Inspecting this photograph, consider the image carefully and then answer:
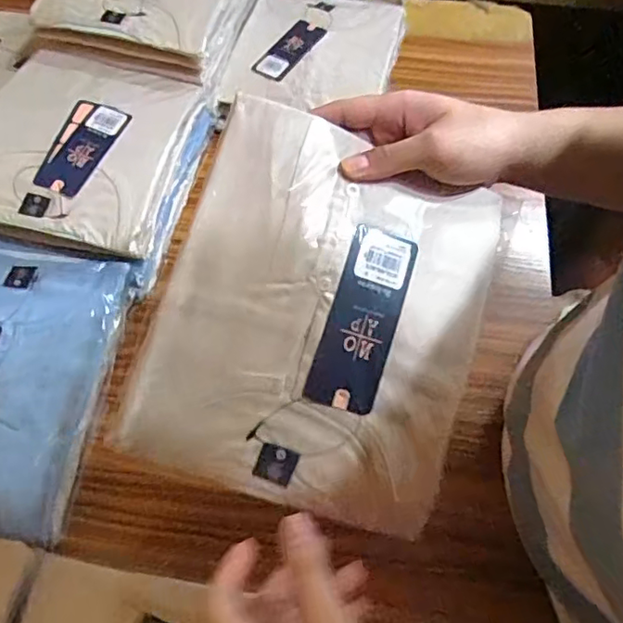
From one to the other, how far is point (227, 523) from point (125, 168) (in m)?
0.36

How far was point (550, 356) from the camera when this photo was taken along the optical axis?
1.441 feet

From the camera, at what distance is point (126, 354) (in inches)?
24.60

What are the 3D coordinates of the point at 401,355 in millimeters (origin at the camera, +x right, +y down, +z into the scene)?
(60, 28, 395)

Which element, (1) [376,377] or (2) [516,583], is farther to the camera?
(2) [516,583]

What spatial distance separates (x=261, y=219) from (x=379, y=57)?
1.563 ft

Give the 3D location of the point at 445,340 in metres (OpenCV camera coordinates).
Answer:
(0.091, 0.018, 0.401)

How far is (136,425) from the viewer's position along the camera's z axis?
0.39 m

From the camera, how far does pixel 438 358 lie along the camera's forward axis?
0.40m

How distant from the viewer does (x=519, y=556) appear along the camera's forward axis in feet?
1.76

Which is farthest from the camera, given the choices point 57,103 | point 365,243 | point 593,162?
point 57,103

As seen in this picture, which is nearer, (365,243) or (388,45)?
(365,243)

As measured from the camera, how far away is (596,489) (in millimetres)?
343

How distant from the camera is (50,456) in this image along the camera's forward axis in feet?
1.68

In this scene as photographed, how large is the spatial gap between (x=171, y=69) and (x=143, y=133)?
100 mm

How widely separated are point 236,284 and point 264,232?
3.9cm

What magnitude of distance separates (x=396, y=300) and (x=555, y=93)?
746 mm

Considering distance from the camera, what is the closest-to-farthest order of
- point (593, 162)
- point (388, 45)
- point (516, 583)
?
point (593, 162)
point (516, 583)
point (388, 45)

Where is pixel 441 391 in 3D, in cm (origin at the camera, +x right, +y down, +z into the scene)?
(8.8, 5.2, 40.0)

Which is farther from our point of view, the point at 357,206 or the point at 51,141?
the point at 51,141

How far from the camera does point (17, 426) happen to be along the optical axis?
52.1 centimetres

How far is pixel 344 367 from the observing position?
0.39 m

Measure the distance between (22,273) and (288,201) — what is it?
33.5 cm
